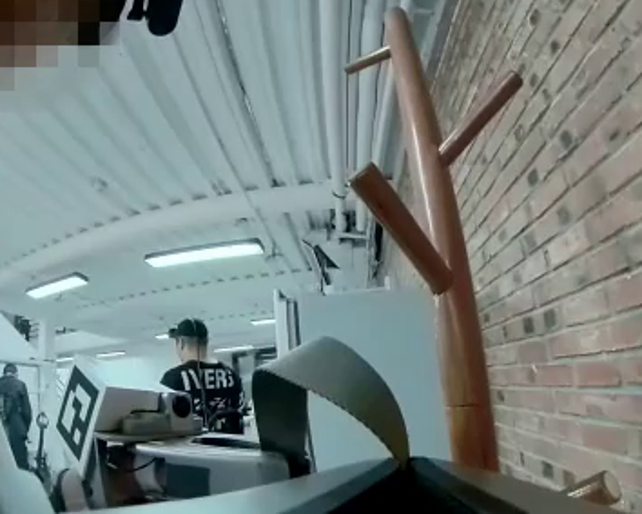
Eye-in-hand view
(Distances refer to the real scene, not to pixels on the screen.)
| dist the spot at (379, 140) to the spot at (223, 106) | 104.5 cm |
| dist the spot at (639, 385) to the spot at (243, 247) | 277.1 cm |
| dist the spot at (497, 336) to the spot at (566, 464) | 37.8 cm |
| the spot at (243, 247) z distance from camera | 269.2 cm |
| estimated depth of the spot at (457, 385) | 13.6 cm |
